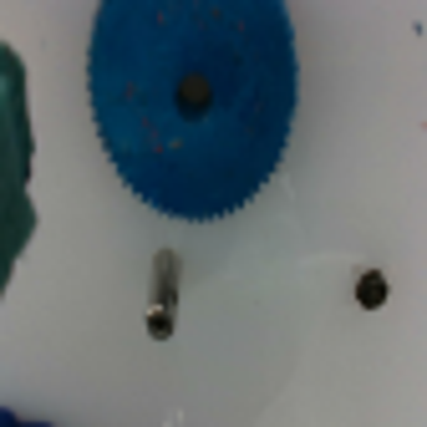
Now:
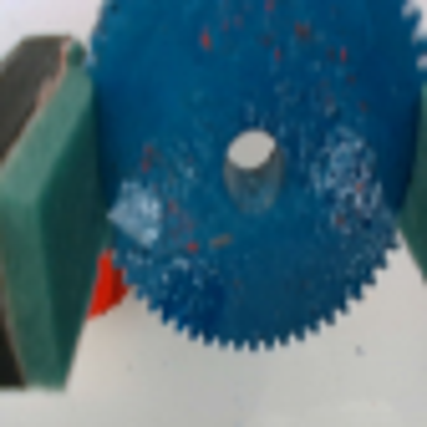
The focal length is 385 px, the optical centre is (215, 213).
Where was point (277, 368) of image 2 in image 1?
out of view
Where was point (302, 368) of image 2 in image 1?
out of view
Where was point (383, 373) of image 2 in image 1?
out of view
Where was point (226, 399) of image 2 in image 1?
out of view
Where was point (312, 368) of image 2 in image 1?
out of view
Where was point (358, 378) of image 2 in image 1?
out of view
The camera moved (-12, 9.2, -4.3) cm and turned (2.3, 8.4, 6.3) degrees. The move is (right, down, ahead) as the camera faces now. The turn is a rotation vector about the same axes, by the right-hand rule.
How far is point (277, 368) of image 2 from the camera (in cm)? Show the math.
Same point in image 1: out of view, so can't triangulate
Depth ≈ 35.4 cm
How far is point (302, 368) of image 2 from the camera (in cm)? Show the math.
Same point in image 1: out of view, so can't triangulate
Depth ≈ 35.7 cm
